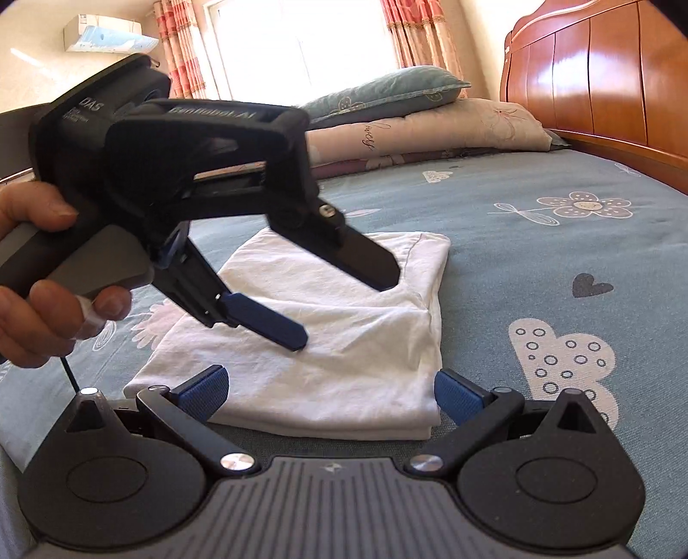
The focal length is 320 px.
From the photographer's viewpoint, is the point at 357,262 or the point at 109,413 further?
the point at 357,262

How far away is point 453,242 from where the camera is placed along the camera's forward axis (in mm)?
343

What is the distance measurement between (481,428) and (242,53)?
10.456ft

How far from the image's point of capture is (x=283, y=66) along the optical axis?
2.22 metres

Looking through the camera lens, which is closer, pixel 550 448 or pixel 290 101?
pixel 550 448

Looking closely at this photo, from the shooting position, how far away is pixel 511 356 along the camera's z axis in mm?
179

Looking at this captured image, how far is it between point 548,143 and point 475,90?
1.61 metres

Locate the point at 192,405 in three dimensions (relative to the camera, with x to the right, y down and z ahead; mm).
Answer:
(-49, 38, 98)

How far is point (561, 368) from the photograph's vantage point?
6.06 inches

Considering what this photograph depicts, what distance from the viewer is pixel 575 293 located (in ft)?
0.67

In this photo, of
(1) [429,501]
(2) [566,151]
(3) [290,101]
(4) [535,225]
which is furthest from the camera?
(3) [290,101]

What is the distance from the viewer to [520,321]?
0.665ft

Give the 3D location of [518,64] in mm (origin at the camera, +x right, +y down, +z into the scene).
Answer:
(855, -1063, 980)

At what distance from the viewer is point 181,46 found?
77.43 inches

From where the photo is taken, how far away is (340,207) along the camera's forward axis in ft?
1.94

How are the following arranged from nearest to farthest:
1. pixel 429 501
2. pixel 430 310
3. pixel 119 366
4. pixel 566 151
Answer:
pixel 429 501, pixel 430 310, pixel 119 366, pixel 566 151

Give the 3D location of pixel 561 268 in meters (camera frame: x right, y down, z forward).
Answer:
(0.213, -0.025, 0.239)

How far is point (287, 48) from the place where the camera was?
2124 mm

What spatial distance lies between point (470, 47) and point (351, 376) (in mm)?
2696

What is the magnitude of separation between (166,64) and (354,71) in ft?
5.96

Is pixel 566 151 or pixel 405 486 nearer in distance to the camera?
pixel 405 486

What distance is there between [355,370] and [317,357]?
0.03 metres
